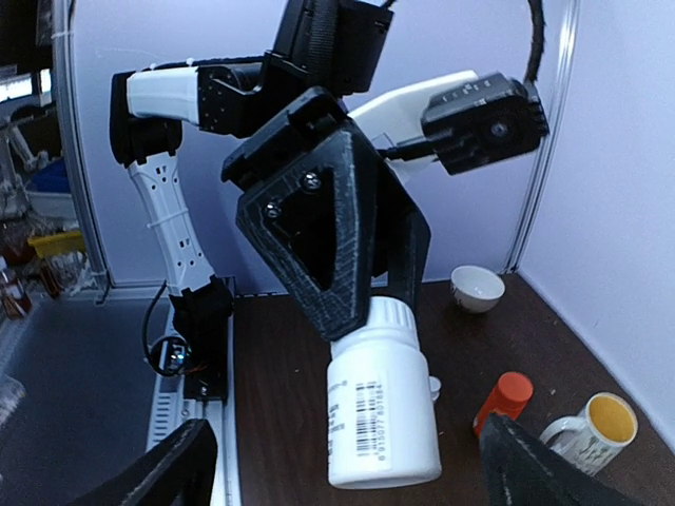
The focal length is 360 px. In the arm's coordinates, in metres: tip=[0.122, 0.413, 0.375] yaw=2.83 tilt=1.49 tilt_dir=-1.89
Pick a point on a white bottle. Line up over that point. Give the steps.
White bottle: pixel (383, 436)
Spot straight below the gripper: (348, 441)
Offset right in the picture ≈ 0.008 m
Offset up in the picture ≈ -0.005 m
Picture right, in the arm's axes = (cos(yaw), sin(yaw)) = (cos(2.83), sin(2.83)) = (-0.952, 0.307)
Picture up, in the arm's axes = (-sin(yaw), cos(yaw)) = (-0.307, -0.952)
Move = offset right × picture right + offset up × picture up = 0.008 × (-0.952, 0.307) + (-0.005) × (-0.307, -0.952) = (-0.006, 0.007) m
New position = tip + move = (0.122, 0.413) + (-0.006, 0.007) = (0.116, 0.420) m
Distance to move = √((-0.006)² + 0.007²) = 0.009 m
Lined up to begin with (within 0.02 m)? 0.009 < 0.02, so yes
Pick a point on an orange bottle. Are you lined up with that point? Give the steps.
Orange bottle: pixel (512, 392)
Spot straight below the gripper: (348, 441)
Offset right in the picture ≈ 0.238 m
Offset up in the picture ≈ 0.212 m
Picture right, in the arm's axes = (cos(yaw), sin(yaw)) = (cos(2.83), sin(2.83)) = (-0.952, 0.307)
Picture up, in the arm's axes = (-sin(yaw), cos(yaw)) = (-0.307, -0.952)
Move = offset right × picture right + offset up × picture up = 0.238 × (-0.952, 0.307) + 0.212 × (-0.307, -0.952) = (-0.292, -0.129) m
New position = tip + move = (0.122, 0.413) + (-0.292, -0.129) = (-0.170, 0.284) m
Distance to move = √((-0.292)² + (-0.129)²) = 0.319 m
Lined up (within 0.02 m)? 0.319 ≥ 0.02, so no
